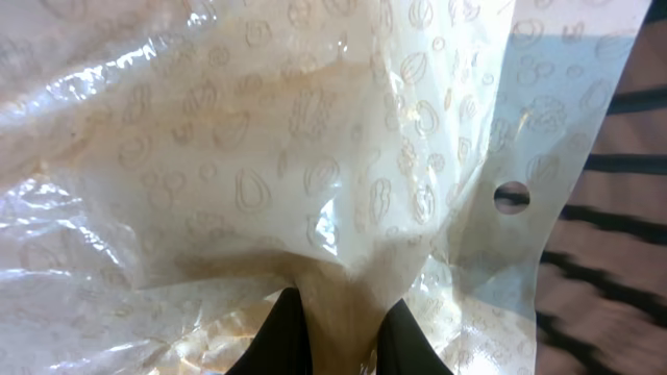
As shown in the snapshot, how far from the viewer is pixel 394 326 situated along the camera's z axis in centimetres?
7.0

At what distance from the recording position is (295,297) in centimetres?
8.6
